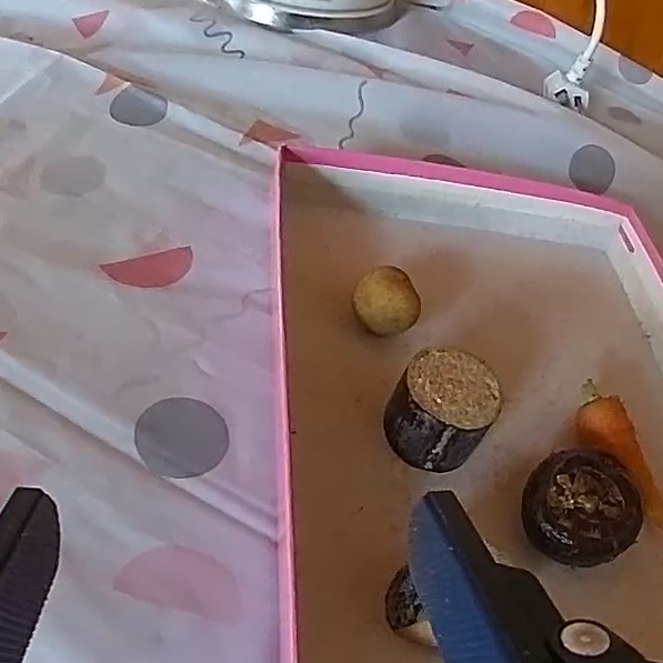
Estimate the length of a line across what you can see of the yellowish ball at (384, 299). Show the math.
True size ~ 2.6 cm
Opposite edges: (367, 274), (406, 332)
Apparent size = sqrt((406 - 367)**2 + (332 - 274)**2) = 70 px
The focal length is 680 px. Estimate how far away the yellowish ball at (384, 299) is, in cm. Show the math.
Depth = focal length * true size / apparent size = 680 * 2.6 / 70 = 25.3 cm
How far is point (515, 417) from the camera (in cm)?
24.3
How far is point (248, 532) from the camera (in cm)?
20.3
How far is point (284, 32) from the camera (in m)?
0.435
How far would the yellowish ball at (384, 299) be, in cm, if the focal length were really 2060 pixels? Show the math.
Depth = focal length * true size / apparent size = 2060 * 2.6 / 70 = 76.5 cm
